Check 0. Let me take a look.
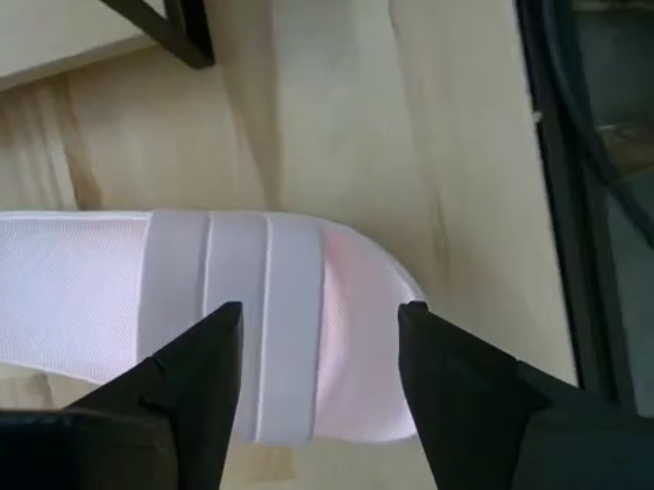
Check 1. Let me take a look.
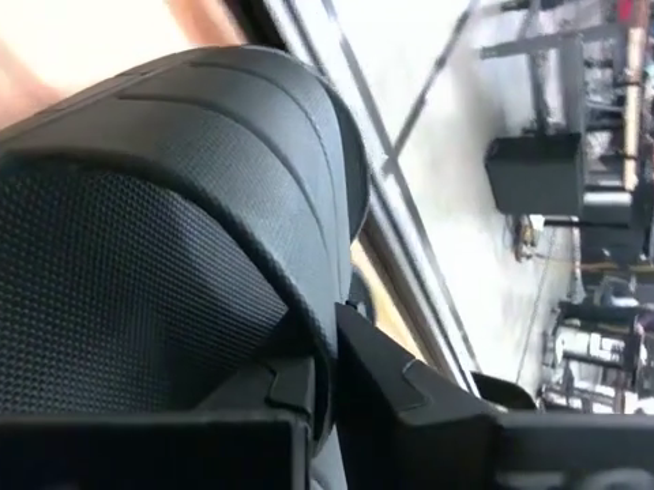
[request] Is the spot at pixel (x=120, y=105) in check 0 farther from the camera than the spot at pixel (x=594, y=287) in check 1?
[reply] Nope
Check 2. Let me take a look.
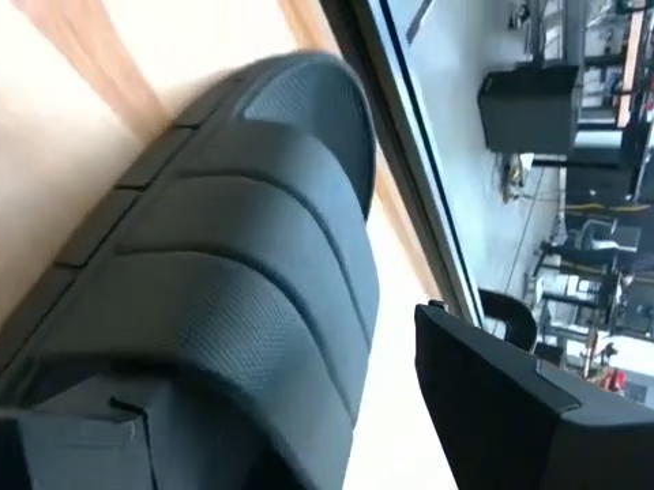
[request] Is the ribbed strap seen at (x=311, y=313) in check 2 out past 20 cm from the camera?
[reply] Nope
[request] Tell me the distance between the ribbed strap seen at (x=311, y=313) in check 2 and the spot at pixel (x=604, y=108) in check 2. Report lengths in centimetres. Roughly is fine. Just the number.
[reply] 401
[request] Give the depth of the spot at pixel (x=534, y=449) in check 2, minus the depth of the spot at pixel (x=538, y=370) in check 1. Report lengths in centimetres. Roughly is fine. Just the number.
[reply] -553
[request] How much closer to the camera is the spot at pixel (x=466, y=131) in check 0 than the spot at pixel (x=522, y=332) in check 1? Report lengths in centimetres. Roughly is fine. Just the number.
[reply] 463
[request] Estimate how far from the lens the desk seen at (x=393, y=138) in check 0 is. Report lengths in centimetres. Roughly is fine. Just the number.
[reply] 21
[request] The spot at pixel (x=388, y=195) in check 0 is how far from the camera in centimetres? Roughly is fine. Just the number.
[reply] 21
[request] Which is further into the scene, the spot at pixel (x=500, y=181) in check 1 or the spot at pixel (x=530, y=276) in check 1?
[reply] spot at pixel (x=530, y=276) in check 1
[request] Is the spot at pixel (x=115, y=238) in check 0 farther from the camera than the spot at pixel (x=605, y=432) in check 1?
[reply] Yep
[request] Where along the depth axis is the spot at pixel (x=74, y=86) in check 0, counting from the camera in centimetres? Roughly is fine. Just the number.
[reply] 22
